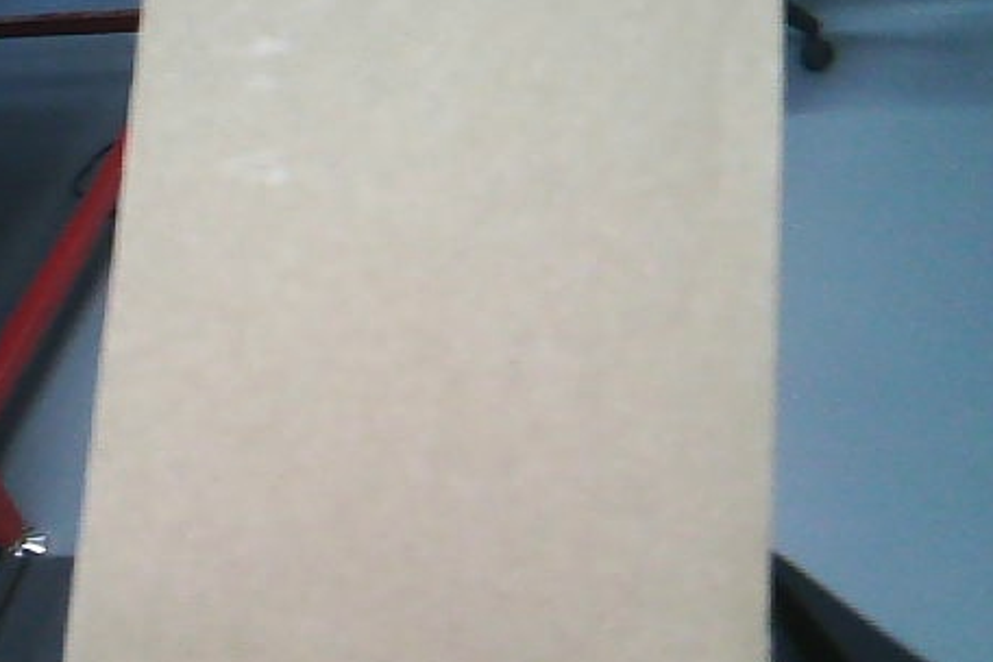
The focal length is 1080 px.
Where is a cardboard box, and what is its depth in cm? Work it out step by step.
Pixel: (436, 388)
Endpoints: (100, 356), (775, 372)
Span in pixels = √((775 - 100)² + (372 - 356)²) = 675 px
True span ≈ 5.0 cm
Depth = focal length × true span / span in pixels = 1080 × 5.0 / 675 = 8.0 cm
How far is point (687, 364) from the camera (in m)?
0.08
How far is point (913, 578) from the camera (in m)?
1.13
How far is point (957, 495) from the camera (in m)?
1.19
